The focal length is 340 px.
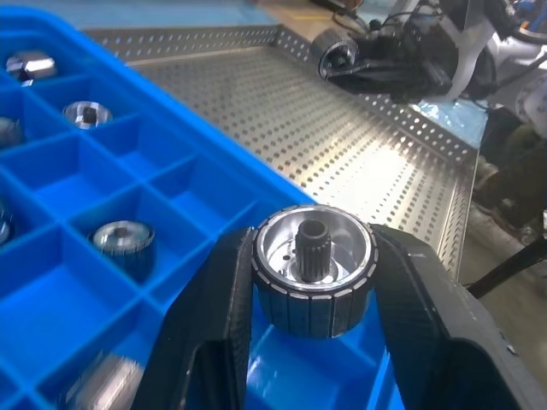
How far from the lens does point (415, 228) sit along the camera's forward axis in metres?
0.353

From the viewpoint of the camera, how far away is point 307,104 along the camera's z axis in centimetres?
46.4

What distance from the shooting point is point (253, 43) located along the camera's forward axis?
53.7 cm

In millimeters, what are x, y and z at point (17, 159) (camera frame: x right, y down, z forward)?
(-140, -26, 182)

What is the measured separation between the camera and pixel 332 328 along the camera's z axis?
0.301 ft

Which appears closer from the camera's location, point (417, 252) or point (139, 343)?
point (417, 252)

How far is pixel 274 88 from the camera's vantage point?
1.512ft

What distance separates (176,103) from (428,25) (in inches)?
7.70

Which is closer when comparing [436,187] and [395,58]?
[395,58]

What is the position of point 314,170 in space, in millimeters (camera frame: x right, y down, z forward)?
(45, -38, 356)

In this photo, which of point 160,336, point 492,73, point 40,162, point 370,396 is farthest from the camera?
point 492,73

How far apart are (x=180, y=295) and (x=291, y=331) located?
0.124 ft

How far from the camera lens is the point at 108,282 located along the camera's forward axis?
0.159m

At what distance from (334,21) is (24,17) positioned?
76.3 cm

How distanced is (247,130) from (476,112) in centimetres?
56.7

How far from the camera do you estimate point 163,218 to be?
0.654ft

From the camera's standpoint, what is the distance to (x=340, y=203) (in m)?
0.332
